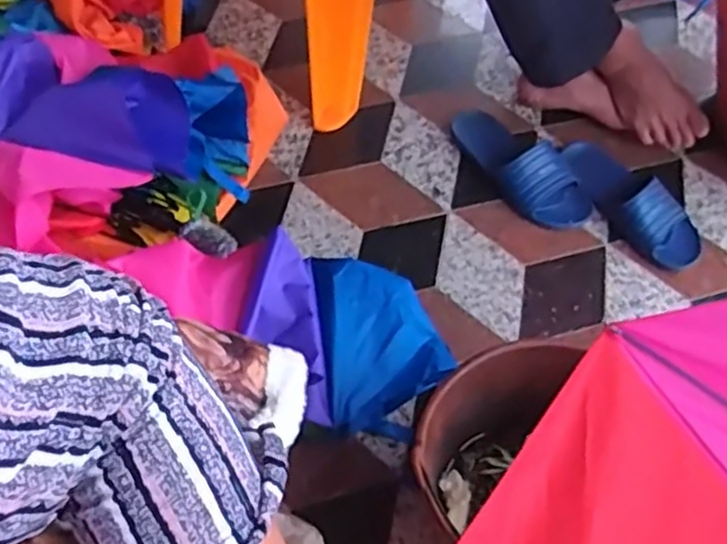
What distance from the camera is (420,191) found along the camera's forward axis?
42.66 inches

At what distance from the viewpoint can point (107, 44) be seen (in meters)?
1.04

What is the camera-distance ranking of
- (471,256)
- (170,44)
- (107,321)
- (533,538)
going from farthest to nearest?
(170,44) > (471,256) > (533,538) > (107,321)

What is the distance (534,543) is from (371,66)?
3.216ft

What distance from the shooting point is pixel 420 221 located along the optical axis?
3.456 ft

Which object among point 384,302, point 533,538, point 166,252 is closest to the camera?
point 533,538

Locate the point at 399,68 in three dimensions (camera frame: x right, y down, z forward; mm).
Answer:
(63, -354, 1216)

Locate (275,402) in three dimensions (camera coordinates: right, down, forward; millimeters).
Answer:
(-47, 70, 372)

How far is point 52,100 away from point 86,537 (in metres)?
0.67

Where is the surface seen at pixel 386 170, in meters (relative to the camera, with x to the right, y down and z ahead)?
(0.036, -0.160, 1.096)

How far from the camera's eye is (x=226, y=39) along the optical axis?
1.24 meters

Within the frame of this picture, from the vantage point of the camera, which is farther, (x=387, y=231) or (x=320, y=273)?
(x=387, y=231)

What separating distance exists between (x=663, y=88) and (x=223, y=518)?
41.15 inches

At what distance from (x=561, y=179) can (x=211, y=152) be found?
20.81 inches

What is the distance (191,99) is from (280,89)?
0.839ft

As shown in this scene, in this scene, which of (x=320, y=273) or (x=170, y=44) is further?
(x=170, y=44)

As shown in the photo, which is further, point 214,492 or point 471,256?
point 471,256

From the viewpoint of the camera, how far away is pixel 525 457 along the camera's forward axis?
37.4cm

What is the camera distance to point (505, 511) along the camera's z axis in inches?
14.41

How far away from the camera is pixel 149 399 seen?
26.5 centimetres

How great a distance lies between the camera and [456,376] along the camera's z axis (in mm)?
729

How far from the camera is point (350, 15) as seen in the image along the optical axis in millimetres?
1019

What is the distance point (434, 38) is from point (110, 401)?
1.17 m
